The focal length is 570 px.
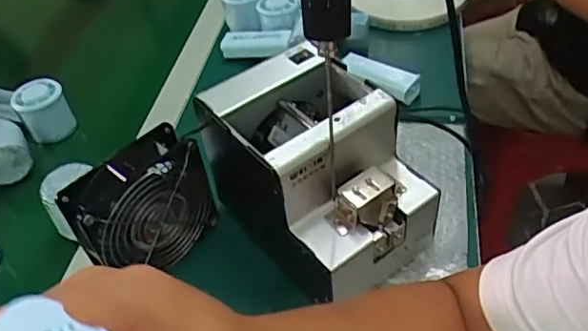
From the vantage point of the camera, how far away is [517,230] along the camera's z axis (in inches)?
64.55

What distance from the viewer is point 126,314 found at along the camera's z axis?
6.39 inches

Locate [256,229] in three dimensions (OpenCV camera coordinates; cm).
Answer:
(-3.6, 6.2, 55.1)

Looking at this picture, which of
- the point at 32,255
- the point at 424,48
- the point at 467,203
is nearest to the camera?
the point at 467,203

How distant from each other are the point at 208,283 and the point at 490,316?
28.6 cm

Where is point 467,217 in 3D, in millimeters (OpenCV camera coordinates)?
(169, 51, 545)

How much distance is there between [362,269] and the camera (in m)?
0.459

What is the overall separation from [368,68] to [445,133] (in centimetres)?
14.2

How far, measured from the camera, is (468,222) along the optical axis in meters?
0.542

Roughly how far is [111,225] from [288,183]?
15.1 centimetres

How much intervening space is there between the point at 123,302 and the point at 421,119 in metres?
0.498

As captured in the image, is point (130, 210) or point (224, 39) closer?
point (130, 210)

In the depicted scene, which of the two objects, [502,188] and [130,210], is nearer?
[130,210]

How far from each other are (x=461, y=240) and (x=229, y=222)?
0.743ft

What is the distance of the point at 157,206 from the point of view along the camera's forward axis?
0.499 m

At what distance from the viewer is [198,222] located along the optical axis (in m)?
0.542

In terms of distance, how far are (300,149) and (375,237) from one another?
0.094 metres

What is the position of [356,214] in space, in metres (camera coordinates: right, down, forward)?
(0.050, 0.038, 0.444)

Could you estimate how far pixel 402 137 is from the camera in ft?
2.021

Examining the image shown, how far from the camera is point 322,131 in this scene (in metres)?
0.439

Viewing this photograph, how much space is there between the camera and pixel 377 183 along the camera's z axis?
448mm

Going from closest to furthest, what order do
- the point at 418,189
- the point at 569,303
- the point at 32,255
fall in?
the point at 569,303
the point at 418,189
the point at 32,255
